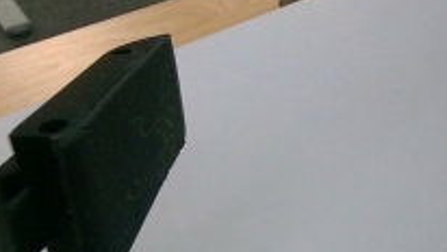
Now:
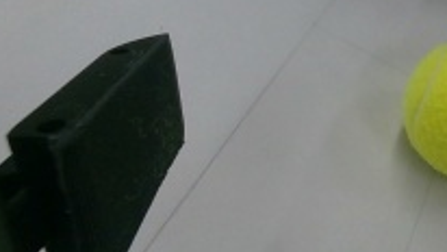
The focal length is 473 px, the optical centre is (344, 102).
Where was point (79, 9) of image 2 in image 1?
[412, 122]
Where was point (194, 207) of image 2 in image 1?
out of view
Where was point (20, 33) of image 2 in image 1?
[386, 130]
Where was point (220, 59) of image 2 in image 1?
out of view
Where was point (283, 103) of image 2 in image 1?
out of view
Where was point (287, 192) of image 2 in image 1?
out of view
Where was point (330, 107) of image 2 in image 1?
out of view
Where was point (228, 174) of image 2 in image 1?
out of view
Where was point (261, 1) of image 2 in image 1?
out of view
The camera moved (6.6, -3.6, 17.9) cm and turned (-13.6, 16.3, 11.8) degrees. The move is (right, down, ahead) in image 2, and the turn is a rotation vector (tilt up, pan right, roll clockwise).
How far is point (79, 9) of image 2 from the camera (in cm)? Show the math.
In image 1: (412, 122)
Lens distortion: small
Without the rotation = (412, 122) rotated by (13.6, -16.3, -11.8) degrees = (268, 8)
Shift in x = 268 - 79 = 189 px
Pixels from centre = 268 - 344 = -76 px
Depth = (focal length * move right - pixels from centre * move ahead) / shift = (473 * 6.6 - (-76) * 17.9) / 189 = (3121.8 - (-1360.4)) / 189 = 4482.2 / 189 = 23.7 cm
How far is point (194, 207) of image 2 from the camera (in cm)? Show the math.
In image 1: out of view, so can't triangulate
Estimated depth: about 18.9 cm
